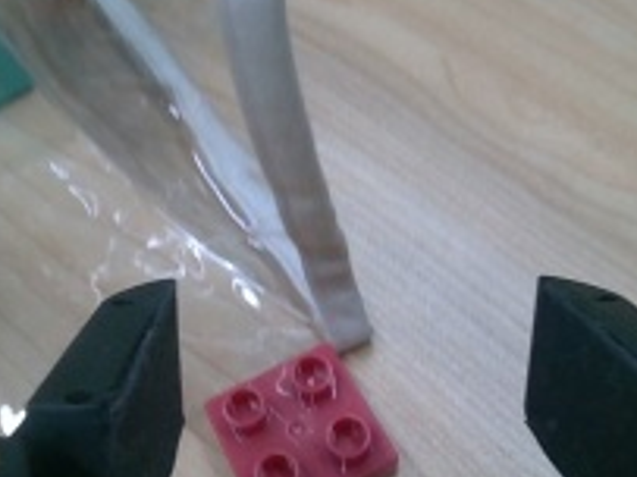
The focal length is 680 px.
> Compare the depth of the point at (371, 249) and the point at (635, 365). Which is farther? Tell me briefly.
The point at (371, 249), by depth.
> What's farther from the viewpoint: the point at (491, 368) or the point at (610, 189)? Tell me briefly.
The point at (610, 189) is deeper.
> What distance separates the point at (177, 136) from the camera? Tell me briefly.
Looks like 20.8 centimeters.
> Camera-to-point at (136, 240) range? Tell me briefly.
Depth: 18.7 centimeters.
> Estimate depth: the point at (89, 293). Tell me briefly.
Roughly 17.8 centimeters.
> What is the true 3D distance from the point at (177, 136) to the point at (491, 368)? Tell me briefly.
Roughly 11.5 centimeters in a straight line.
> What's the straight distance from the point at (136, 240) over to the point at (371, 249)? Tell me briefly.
About 6.5 centimeters apart.
